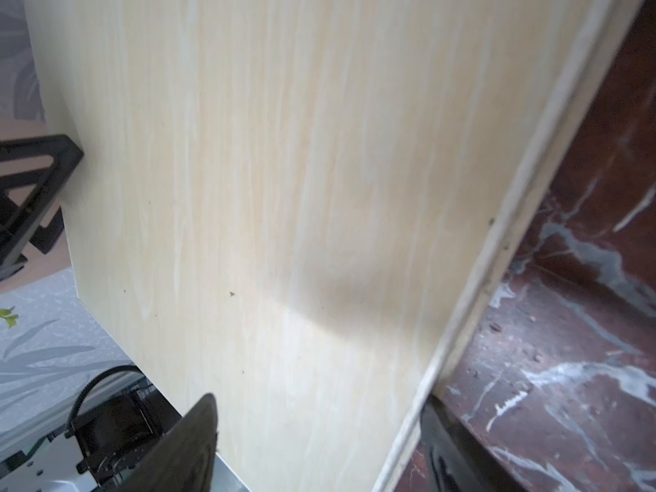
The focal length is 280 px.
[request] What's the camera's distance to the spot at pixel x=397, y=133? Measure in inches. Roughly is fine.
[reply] 3 in
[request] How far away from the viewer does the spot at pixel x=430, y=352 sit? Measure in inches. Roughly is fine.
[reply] 4 in
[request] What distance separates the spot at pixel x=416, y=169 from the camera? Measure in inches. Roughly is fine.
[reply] 3 in
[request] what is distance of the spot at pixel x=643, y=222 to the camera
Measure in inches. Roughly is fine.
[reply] 3 in
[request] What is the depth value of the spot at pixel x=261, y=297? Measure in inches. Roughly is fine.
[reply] 5 in
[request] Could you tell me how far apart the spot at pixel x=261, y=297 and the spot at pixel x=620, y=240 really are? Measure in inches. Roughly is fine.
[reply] 5 in
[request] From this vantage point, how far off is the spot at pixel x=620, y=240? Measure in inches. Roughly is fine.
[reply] 4 in
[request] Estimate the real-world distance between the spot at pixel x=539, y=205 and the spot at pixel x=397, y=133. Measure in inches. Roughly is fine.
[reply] 2 in
